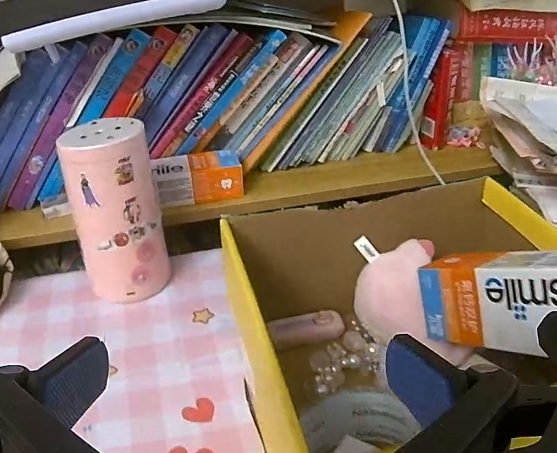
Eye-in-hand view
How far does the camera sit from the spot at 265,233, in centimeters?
~37 cm
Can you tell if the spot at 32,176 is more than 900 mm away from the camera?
No
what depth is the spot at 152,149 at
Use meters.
~0.56 m
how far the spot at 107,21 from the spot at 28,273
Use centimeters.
~30 cm
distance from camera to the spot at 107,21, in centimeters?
~39 cm
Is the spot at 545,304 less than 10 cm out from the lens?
No
